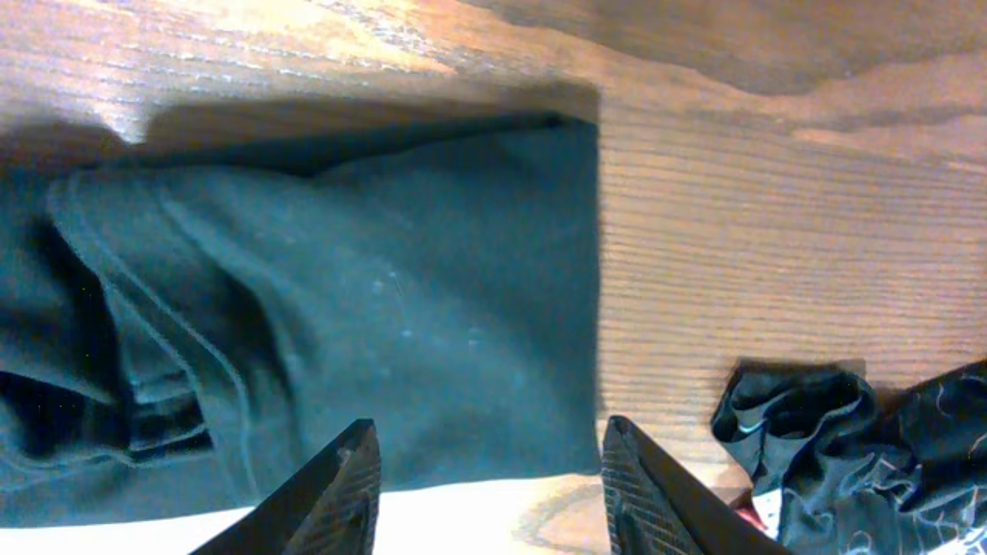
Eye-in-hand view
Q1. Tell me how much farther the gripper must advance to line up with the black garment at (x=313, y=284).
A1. Close to 3.8 in.

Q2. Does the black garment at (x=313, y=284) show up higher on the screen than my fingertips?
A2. Yes.

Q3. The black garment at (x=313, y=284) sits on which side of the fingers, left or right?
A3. The black garment at (x=313, y=284)? left.

